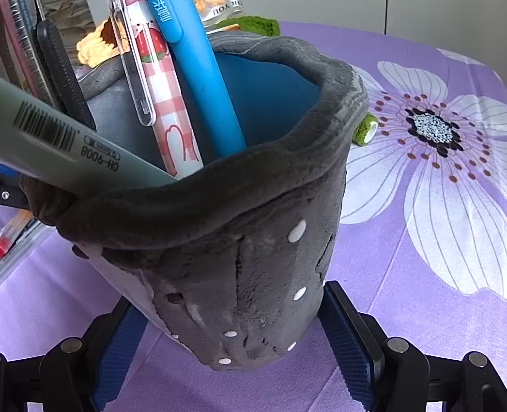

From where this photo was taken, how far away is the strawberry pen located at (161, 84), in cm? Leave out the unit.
6.6
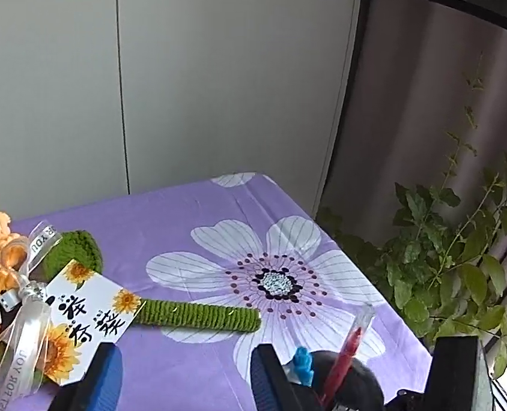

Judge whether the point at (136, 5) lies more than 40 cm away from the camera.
yes
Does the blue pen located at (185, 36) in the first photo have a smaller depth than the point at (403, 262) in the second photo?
yes
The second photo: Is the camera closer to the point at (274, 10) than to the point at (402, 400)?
no
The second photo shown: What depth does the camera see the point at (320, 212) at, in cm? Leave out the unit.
77.5
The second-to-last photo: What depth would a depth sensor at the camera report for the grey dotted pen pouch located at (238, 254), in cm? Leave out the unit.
4.5
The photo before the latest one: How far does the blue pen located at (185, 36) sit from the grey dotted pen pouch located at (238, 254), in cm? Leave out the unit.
5.4
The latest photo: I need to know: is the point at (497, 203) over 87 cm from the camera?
no
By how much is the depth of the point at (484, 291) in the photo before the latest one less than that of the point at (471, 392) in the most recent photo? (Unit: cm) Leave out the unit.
2.8
